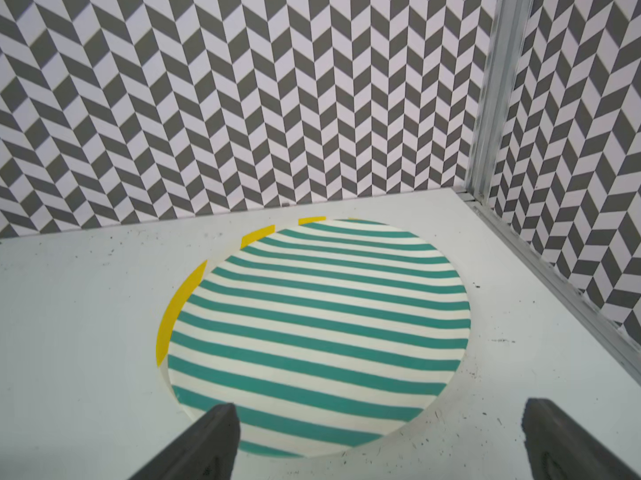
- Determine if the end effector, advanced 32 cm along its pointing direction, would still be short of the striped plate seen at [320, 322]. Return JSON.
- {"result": false}
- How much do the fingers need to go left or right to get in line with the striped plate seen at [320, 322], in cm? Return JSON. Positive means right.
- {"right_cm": -2.8}
